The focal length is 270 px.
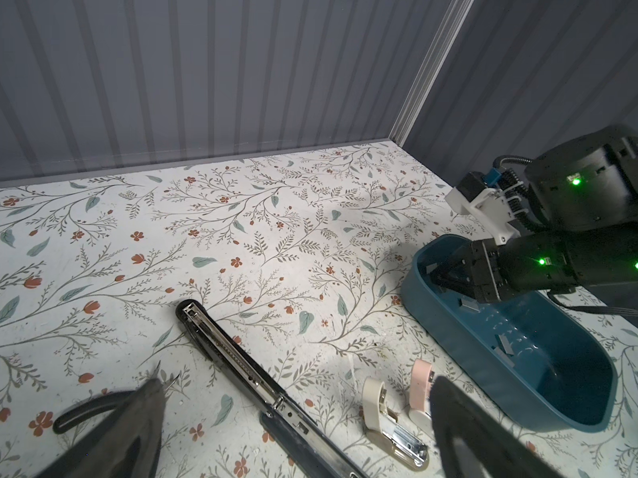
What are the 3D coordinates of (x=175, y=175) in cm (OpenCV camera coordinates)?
(-26.0, -10.8, 46.4)

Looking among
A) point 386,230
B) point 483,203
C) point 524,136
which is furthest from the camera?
point 524,136

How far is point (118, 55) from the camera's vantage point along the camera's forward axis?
1.209 feet

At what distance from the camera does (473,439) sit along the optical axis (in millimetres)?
75

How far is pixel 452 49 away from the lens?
28.41 inches

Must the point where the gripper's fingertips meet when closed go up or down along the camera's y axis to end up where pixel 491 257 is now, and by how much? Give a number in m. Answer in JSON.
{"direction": "up", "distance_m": 0.032}

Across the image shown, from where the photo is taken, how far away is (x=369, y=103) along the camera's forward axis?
0.740m

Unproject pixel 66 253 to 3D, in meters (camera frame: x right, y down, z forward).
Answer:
(-0.319, 0.017, 0.312)

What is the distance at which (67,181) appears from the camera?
384 millimetres

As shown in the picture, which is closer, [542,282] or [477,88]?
[542,282]

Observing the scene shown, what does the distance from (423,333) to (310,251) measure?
0.646 feet

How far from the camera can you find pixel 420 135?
0.843m

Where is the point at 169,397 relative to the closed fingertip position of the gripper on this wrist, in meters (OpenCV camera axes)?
(-0.138, 0.094, 0.157)

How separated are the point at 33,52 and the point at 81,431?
0.428m

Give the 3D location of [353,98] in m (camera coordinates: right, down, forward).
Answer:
(0.085, -0.335, 0.695)

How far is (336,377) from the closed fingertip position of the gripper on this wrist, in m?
0.244

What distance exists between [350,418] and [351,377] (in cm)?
3.9

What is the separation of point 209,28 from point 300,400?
0.518m

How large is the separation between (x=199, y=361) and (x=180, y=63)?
1.411 feet

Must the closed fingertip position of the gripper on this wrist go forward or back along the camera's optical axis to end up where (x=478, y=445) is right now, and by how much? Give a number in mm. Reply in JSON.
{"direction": "back", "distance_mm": 20}

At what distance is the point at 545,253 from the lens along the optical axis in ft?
0.958

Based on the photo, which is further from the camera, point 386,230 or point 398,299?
point 386,230

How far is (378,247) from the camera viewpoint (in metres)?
0.488

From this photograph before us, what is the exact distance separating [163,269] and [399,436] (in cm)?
32.7

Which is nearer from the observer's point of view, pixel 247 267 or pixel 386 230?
pixel 247 267

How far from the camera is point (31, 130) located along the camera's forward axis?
36.0cm

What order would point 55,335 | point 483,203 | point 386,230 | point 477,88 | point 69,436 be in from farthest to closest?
point 477,88 → point 386,230 → point 483,203 → point 55,335 → point 69,436
